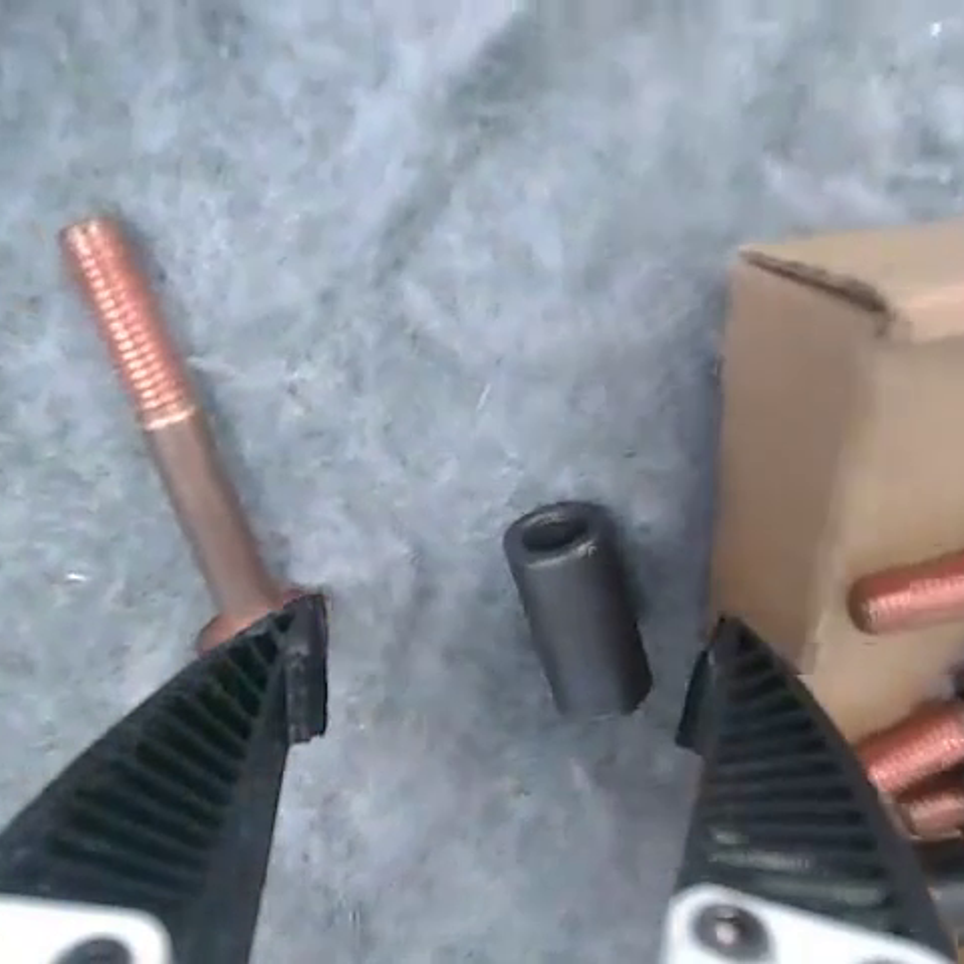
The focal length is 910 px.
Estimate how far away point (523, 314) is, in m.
0.150
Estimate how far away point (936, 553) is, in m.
0.160
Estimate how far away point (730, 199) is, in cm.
14.8
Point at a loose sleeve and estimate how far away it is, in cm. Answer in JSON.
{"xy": [579, 615], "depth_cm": 15.3}
